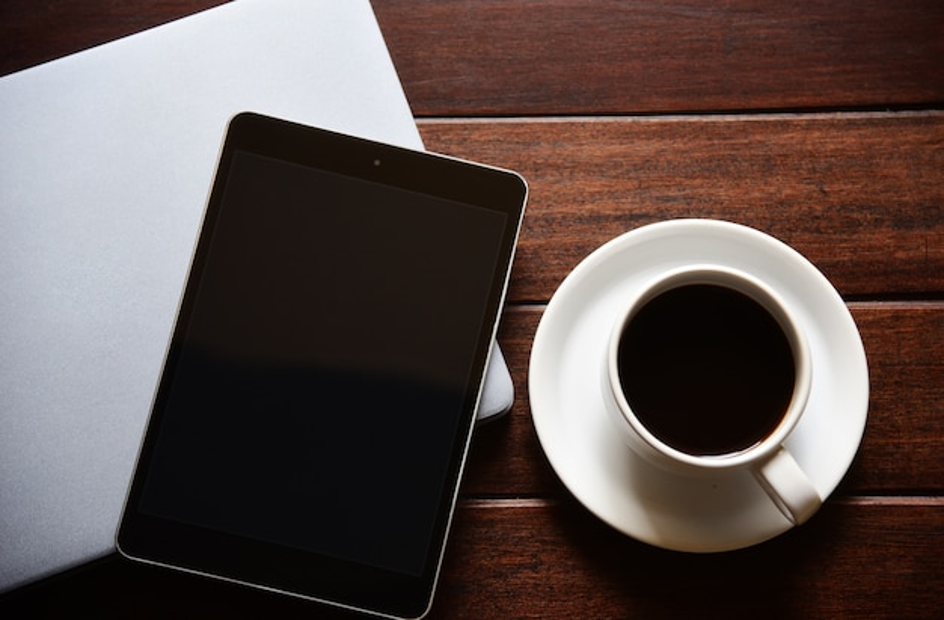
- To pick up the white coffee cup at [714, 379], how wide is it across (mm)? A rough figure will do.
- About 88 millimetres.
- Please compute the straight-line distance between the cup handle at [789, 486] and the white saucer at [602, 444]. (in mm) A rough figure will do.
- About 85 millimetres.
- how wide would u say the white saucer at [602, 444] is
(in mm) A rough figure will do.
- About 146 millimetres.
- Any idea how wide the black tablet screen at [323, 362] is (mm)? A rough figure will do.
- About 126 millimetres.
